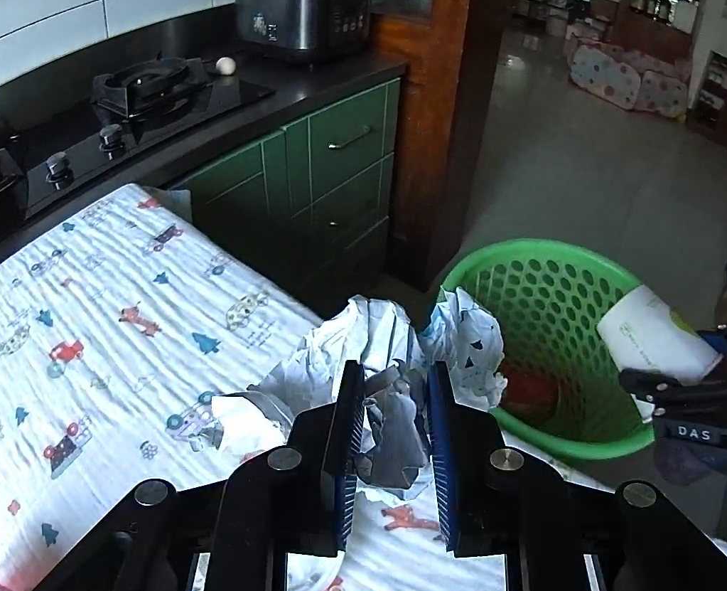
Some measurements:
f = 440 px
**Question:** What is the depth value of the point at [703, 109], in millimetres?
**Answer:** Roughly 2820 millimetres.

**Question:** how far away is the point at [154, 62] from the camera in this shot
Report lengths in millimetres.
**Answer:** Roughly 791 millimetres.

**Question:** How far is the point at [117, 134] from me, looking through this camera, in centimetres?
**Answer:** Roughly 62 centimetres.

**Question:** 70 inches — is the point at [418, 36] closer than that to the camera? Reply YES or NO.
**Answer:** YES.

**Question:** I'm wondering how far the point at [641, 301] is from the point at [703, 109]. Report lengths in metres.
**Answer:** Roughly 4.18 metres.

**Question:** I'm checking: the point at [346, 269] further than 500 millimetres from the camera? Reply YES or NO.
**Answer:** YES.

